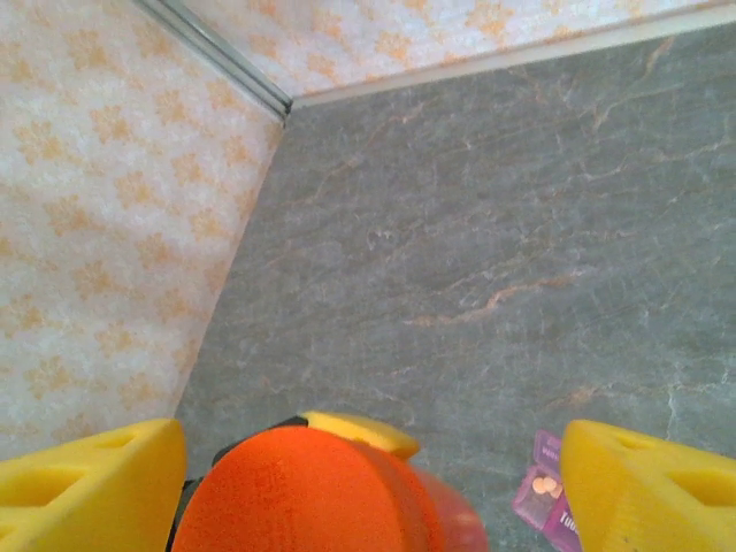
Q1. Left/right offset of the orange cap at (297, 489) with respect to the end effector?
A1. left 0.015 meters

